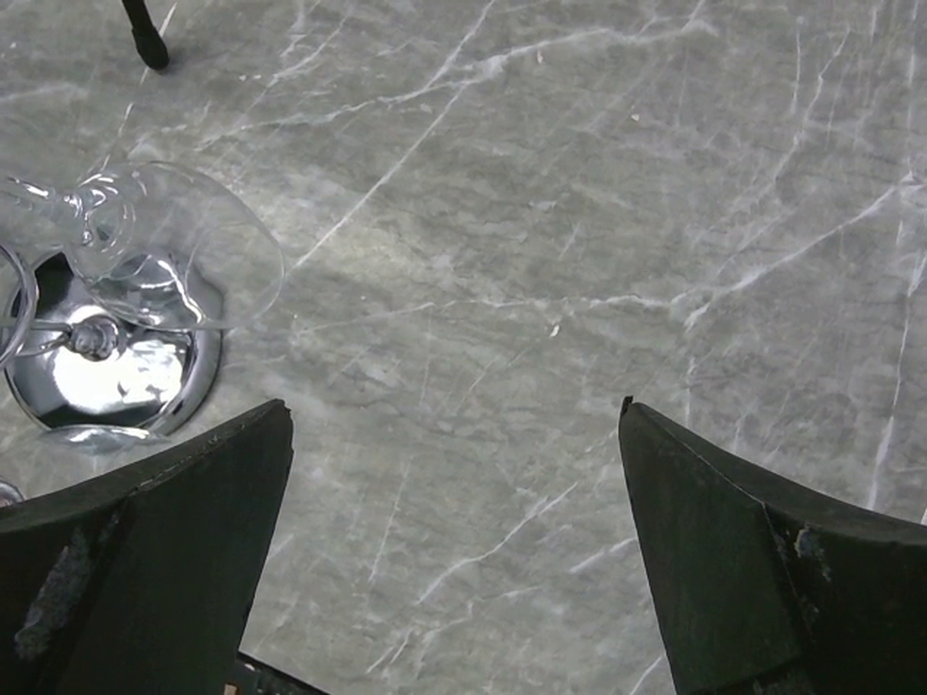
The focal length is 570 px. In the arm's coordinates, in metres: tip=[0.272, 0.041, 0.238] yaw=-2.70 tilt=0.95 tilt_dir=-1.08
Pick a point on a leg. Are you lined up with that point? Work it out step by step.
Leg: pixel (149, 44)
Spot straight below the gripper: (491, 399)
Error right in the picture ≈ -0.230 m
Error up in the picture ≈ 0.237 m
Picture right, in the arm's axes = (cos(yaw), sin(yaw)) = (cos(-2.70), sin(-2.70)) = (-0.904, -0.427)
Picture up, in the arm's axes = (-sin(yaw), cos(yaw)) = (0.427, -0.904)
Move = error right · picture right + error up · picture up = -0.230 · (-0.904, -0.427) + 0.237 · (0.427, -0.904) = (0.309, -0.116) m
Goal = tip + move = (0.272, 0.041) + (0.309, -0.116) = (0.581, -0.075) m
Length of the move = √(0.309² + (-0.116)²) = 0.330 m
Lined up (within 0.02 m)? 0.330 ≥ 0.02, so no
